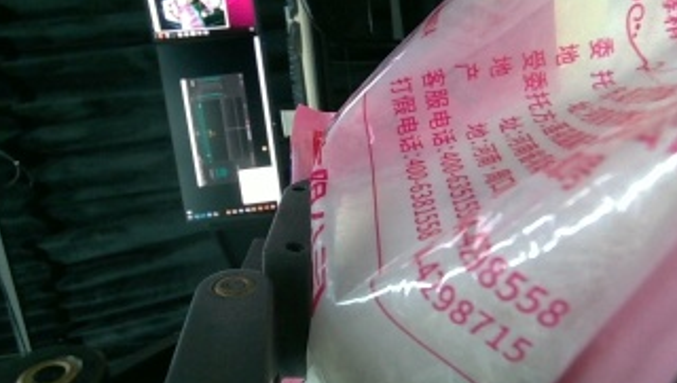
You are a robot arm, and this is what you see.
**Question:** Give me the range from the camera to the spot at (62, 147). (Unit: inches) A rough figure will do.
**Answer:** 84

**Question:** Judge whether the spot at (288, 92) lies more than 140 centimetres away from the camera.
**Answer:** yes

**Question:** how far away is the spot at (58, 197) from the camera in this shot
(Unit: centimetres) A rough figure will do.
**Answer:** 216

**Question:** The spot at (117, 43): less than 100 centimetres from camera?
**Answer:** no

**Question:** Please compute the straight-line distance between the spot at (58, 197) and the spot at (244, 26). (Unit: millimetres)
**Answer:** 1196

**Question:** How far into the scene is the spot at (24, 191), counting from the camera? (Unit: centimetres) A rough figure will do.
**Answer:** 216

